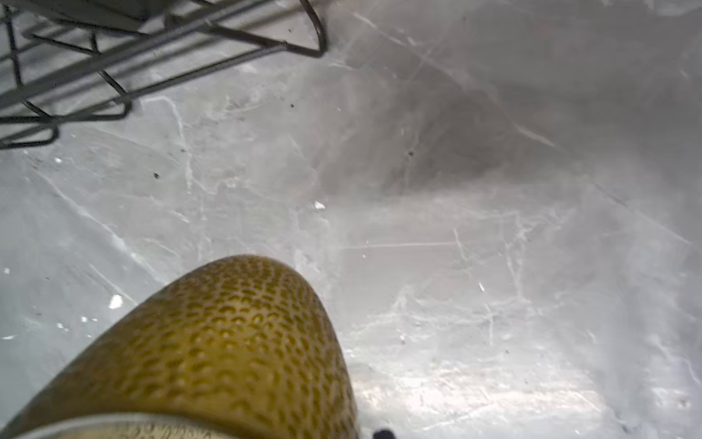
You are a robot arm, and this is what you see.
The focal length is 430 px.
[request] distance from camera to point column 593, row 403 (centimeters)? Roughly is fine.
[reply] I'd say 21cm.
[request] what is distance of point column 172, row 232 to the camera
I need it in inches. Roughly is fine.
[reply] Estimated at 12in.
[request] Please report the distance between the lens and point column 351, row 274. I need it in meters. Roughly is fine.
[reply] Roughly 0.25m.
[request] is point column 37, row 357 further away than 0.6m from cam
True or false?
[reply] False.
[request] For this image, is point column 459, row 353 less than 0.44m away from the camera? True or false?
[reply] True.
